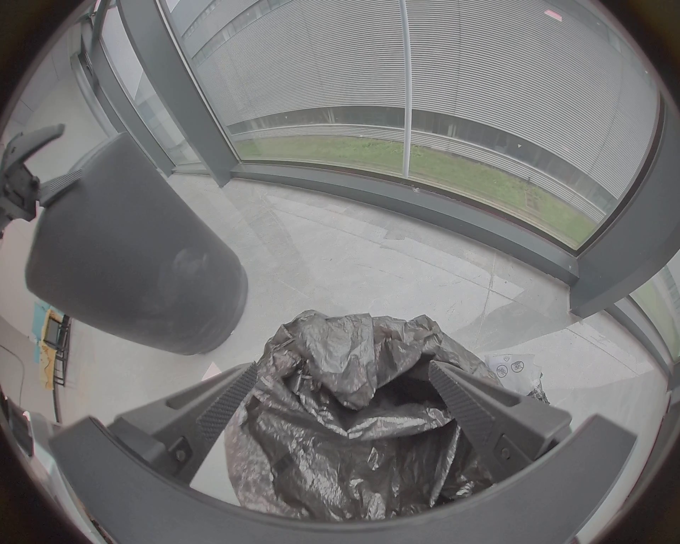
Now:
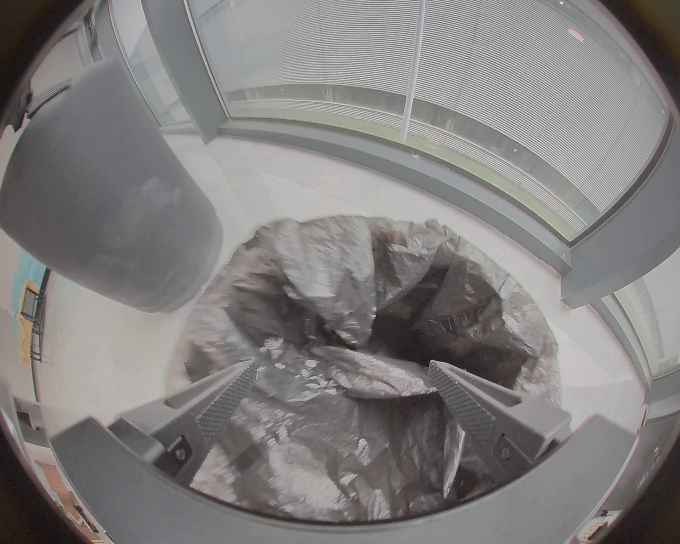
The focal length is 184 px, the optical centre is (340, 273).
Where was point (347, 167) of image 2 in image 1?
[354, 207]
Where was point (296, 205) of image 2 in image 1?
[310, 250]
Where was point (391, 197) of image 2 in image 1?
[396, 233]
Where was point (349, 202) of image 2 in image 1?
[358, 243]
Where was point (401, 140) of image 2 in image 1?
[403, 171]
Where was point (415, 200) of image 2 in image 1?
[419, 233]
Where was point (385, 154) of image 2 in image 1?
[387, 191]
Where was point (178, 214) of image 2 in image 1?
[209, 274]
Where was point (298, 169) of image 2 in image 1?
[309, 212]
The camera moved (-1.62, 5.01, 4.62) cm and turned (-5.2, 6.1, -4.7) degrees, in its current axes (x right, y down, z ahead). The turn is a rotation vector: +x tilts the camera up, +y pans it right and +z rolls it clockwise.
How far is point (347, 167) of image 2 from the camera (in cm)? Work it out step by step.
Match in image 1: (354, 207)
Lens distortion: too large to triangulate
Depth ≈ 47.2 cm
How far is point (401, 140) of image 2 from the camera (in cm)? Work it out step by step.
Match in image 1: (403, 171)
Lens distortion: too large to triangulate
Depth ≈ 41.7 cm
